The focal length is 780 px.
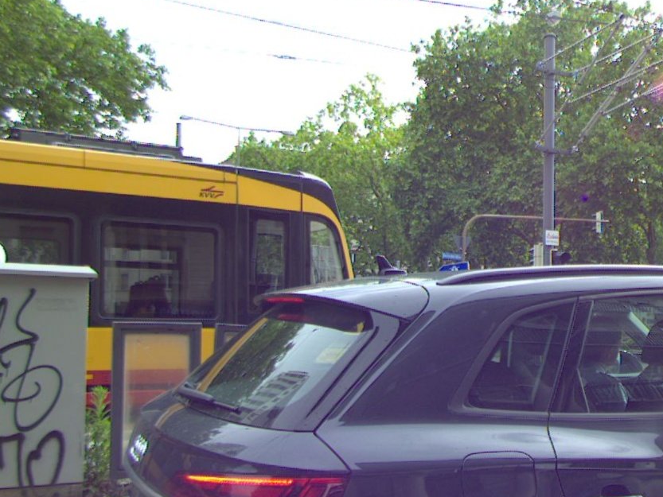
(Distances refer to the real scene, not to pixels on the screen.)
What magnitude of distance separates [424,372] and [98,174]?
891 centimetres

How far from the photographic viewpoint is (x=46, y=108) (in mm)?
33299

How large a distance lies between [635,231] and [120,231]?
145 feet

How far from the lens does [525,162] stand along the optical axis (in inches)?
1689

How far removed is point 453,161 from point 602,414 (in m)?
43.6

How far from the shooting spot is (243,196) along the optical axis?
1102cm

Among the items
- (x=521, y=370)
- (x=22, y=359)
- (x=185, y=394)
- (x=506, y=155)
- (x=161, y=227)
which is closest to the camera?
(x=521, y=370)

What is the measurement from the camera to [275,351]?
10.1ft

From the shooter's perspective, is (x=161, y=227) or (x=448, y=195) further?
(x=448, y=195)

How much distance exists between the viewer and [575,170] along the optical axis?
35537 mm

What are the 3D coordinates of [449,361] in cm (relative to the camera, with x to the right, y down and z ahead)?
(34, 31, 221)

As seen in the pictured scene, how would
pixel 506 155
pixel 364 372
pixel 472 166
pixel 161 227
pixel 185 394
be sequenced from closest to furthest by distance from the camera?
pixel 364 372 → pixel 185 394 → pixel 161 227 → pixel 506 155 → pixel 472 166

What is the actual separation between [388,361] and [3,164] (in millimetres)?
8896

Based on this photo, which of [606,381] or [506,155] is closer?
[606,381]

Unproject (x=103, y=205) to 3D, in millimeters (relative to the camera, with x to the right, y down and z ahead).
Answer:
(-2707, -479, 10353)

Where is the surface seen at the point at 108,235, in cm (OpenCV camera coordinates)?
(-327, -16, 1276)

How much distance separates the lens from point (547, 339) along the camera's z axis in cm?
234

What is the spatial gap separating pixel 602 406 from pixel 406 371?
165 cm

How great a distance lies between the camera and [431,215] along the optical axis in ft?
171

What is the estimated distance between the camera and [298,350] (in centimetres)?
323

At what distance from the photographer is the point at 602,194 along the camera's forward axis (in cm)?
4070

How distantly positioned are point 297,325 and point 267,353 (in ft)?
1.67
